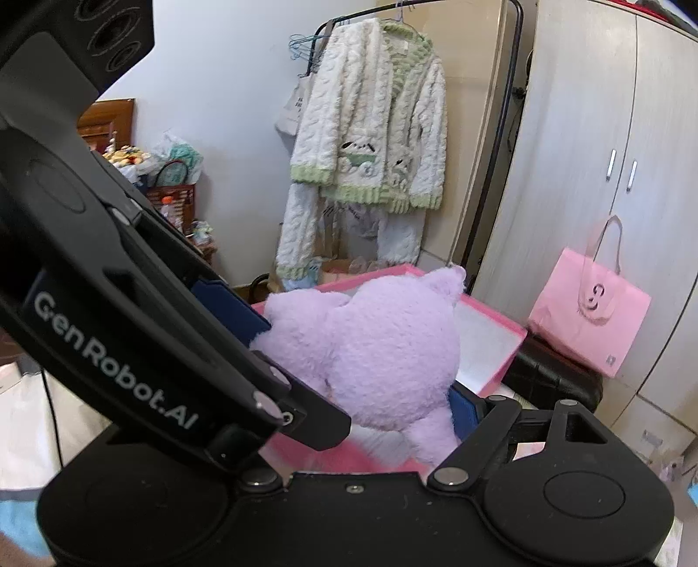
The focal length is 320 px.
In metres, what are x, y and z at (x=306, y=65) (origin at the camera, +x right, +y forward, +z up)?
(-0.216, 1.175, 1.122)

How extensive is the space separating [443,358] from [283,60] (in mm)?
1545

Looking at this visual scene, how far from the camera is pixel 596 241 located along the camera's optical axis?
744 mm

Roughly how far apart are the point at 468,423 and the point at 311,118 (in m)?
0.935

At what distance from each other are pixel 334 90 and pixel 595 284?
0.910 m

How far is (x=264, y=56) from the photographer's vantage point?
3.471ft

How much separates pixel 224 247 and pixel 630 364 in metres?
1.717

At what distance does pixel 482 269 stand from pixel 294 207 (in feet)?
2.147

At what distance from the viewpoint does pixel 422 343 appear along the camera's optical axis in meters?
0.123

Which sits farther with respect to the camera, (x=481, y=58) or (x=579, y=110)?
(x=481, y=58)

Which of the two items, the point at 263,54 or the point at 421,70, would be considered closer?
the point at 421,70

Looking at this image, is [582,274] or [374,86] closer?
[582,274]

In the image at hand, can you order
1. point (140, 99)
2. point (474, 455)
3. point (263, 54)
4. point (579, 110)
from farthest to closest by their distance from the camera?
point (263, 54), point (140, 99), point (579, 110), point (474, 455)

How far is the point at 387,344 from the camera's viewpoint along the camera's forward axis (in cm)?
12.3

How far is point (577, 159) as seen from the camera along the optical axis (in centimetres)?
71.5

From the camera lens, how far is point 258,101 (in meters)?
1.175

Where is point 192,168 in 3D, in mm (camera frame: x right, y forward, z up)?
(-642, 1090, 560)

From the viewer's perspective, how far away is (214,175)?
4.106 feet

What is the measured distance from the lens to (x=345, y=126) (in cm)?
84.1

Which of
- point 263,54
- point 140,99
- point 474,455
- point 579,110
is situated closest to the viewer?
point 474,455

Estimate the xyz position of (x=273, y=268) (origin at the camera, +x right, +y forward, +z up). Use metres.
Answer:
(-0.412, 1.621, 0.210)

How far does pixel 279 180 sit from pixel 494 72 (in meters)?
1.081

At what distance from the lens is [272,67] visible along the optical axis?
1.108m
